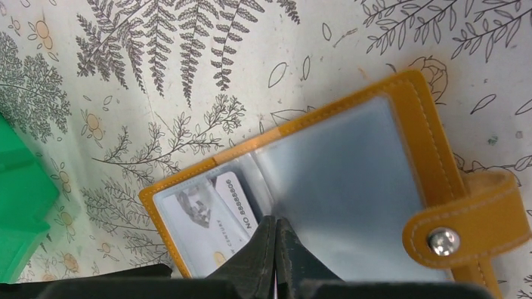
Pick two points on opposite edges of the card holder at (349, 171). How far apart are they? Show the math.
Actual size ≈ 13.6 cm
Edges: (196, 164), (518, 193)
Apparent size = sqrt((518 - 196)^2 + (193 - 164)^2) = 323 px
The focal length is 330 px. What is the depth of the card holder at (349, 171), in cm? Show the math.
Distance from the camera = focal length * actual size / apparent size = 330 * 13.6 / 323 = 13.9 cm
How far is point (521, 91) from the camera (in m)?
0.103
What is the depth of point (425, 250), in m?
0.101
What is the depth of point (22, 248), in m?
0.220
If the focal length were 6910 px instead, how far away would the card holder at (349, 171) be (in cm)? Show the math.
Distance from the camera = focal length * actual size / apparent size = 6910 * 13.6 / 323 = 290.9 cm
